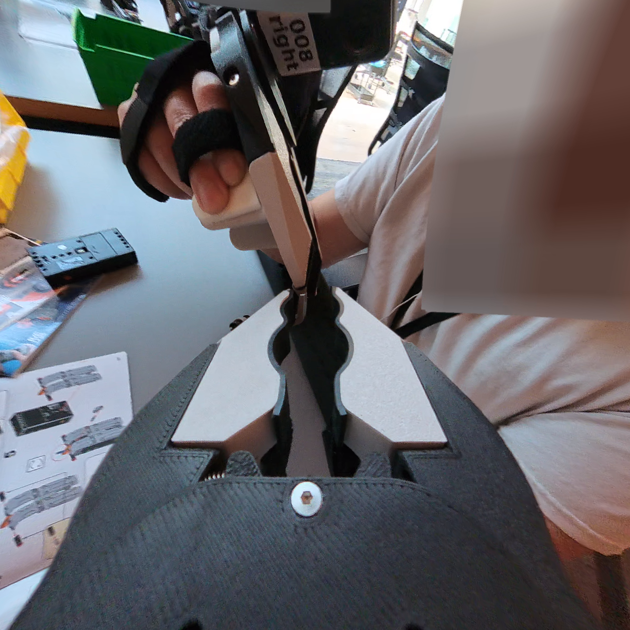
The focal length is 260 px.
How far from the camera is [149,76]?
0.144m

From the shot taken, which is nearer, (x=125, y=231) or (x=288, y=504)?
(x=288, y=504)

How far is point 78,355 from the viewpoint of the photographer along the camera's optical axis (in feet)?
1.013

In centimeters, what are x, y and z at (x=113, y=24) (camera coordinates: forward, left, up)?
(61.8, 47.1, 68.0)

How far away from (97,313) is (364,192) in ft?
1.252

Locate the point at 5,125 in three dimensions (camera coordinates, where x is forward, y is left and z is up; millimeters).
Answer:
(384, 450, 276)

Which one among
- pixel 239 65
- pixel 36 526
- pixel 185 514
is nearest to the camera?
pixel 185 514

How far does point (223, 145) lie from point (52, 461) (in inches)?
12.68

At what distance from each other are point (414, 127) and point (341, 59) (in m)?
0.181

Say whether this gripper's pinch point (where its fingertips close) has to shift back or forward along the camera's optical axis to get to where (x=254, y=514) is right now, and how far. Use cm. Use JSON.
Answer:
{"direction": "back", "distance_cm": 10.5}

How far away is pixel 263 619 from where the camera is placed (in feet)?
0.123

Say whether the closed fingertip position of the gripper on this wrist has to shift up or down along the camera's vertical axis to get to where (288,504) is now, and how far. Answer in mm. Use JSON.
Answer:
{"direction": "down", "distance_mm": 50}

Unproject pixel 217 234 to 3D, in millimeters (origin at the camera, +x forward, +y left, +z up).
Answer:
(489, 180, 149)

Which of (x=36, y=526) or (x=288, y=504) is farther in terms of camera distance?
(x=36, y=526)

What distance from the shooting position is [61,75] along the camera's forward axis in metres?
0.601

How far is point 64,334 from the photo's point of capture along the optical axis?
1.042 ft

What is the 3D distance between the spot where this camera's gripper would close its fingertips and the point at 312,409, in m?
0.247

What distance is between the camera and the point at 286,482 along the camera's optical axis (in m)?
0.053

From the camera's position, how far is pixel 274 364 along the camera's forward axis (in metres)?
0.086

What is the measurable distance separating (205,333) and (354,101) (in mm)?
4537

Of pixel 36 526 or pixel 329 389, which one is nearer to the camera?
pixel 36 526

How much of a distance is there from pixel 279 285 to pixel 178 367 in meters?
0.195

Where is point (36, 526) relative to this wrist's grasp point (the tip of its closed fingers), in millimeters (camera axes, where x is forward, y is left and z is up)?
(68, 232, -191)

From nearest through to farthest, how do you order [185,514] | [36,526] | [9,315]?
[185,514] < [36,526] < [9,315]

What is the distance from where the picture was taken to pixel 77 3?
33.17 inches

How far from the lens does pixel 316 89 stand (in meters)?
1.014

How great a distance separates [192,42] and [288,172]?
0.086 m
